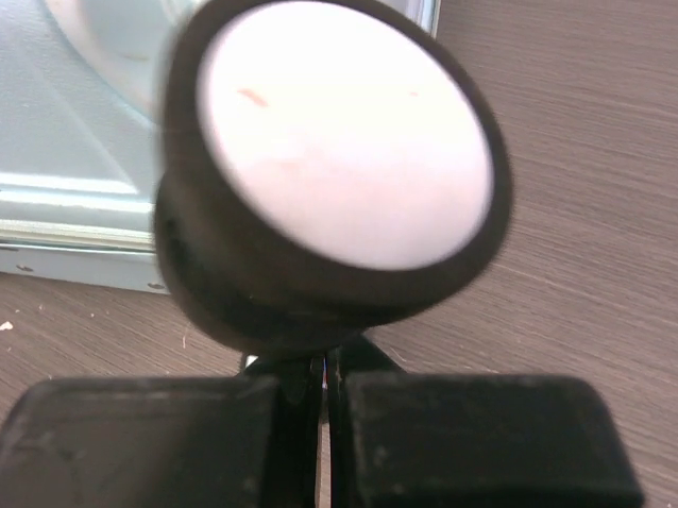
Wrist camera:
measured depth of the spot at (661, 277): 10.6 inches.
the spot at (549, 157) z distance from camera: 12.7 inches.
depth at the spot at (491, 332): 10.5 inches.
